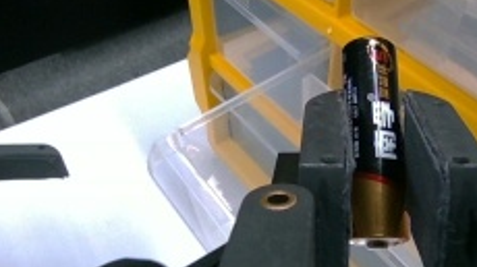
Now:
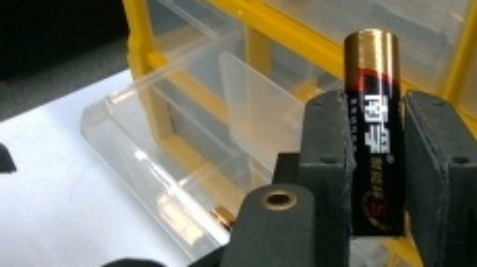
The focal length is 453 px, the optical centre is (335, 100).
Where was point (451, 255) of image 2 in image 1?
on the gripper
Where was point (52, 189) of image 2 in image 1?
[104, 186]
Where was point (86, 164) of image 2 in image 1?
[138, 161]
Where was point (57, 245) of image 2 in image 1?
[106, 248]
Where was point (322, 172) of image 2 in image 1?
on the gripper
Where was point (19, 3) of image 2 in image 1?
out of view
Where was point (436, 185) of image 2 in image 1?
on the gripper
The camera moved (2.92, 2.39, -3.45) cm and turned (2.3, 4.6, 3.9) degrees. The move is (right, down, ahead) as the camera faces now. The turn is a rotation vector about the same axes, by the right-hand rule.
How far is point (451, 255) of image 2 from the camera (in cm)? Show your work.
Match in image 1: it moves with the camera, so can't triangulate
Estimated depth ≈ 7.7 cm
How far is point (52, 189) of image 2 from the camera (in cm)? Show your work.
Match in image 1: (104, 186)
Lens distortion: small
Without the rotation = (104, 186) rotated by (-2.3, -4.6, -3.9) degrees = (61, 227)
Disparity in y = 227 − 189 = 38 px
Pixels from centre = 227 − 100 = 127 px
Depth = (focal length × move down − pixels from centre × move ahead) ÷ disparity = (453 × 2.39 − 127 × (-3.45)) ÷ 38 = (1082.67 − (-438.15)) ÷ 38 = 1520.82 ÷ 38 = 40.0 cm
